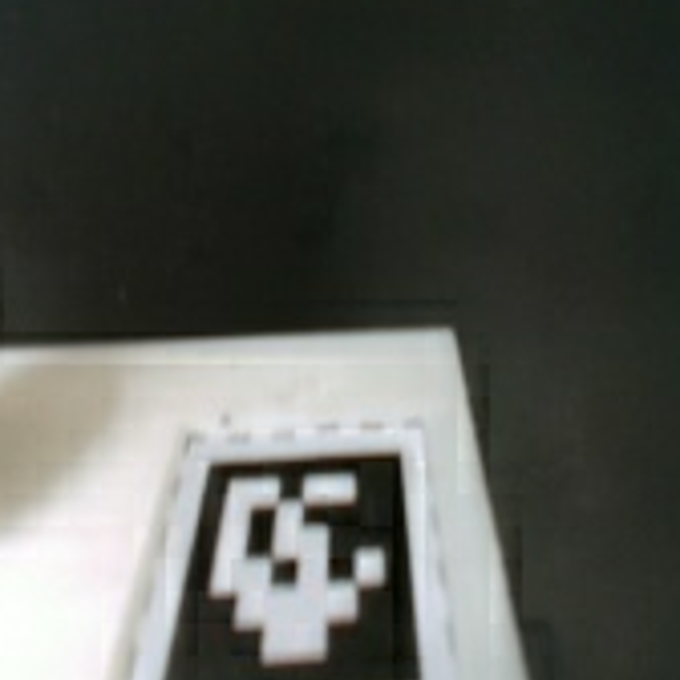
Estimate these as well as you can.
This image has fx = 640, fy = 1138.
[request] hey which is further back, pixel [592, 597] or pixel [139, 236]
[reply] pixel [592, 597]
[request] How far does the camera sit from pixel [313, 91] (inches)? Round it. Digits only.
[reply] 5
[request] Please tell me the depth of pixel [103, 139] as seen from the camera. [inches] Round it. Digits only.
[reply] 5
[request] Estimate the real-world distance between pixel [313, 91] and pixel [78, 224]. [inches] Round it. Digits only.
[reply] 2
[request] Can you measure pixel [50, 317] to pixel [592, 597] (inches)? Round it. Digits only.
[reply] 5
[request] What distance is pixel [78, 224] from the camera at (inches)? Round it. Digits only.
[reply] 5
